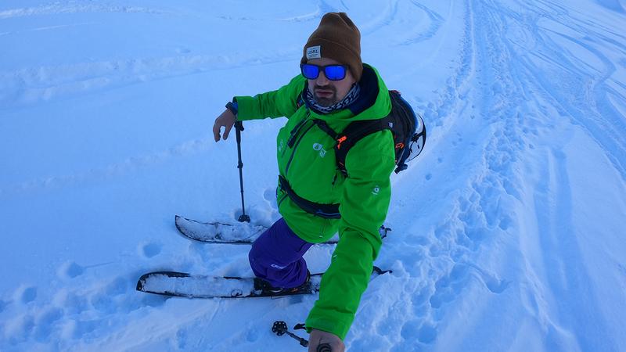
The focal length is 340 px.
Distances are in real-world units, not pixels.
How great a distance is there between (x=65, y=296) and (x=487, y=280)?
3.33 m

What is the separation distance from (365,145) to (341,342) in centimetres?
81

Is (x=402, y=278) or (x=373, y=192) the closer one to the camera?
(x=373, y=192)

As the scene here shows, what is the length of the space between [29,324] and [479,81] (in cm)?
754

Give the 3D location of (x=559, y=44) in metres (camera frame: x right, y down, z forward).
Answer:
(7.56, -4.05, 10.60)

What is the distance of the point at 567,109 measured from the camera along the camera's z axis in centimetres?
659

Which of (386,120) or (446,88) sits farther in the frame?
(446,88)

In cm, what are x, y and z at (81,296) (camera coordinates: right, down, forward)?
(-166, 87, 247)

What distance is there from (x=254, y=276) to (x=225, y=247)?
0.38 metres

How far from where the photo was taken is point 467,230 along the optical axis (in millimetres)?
3502

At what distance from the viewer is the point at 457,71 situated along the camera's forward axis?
23.5ft

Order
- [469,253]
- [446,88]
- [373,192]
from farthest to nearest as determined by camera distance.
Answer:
[446,88] > [469,253] > [373,192]

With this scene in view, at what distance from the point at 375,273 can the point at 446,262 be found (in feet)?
2.27

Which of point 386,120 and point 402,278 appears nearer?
point 386,120

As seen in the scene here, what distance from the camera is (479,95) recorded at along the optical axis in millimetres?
6371

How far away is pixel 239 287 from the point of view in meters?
2.71

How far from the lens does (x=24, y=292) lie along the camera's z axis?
242 centimetres

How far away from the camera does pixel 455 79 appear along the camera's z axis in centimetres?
674

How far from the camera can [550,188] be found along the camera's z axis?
4281mm

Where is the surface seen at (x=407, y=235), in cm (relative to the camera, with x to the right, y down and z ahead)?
(93, 59, 341)

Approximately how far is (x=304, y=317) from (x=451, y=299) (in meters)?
1.22

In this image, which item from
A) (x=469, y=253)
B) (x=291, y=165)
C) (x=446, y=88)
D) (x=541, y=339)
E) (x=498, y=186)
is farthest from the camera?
(x=446, y=88)

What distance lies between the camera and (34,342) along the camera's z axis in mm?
2213
